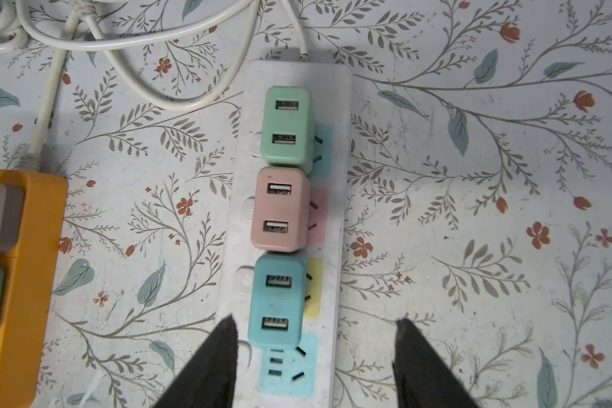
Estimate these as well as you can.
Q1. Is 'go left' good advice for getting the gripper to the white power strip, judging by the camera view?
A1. yes

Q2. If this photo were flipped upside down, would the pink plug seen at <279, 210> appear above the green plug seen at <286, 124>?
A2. yes

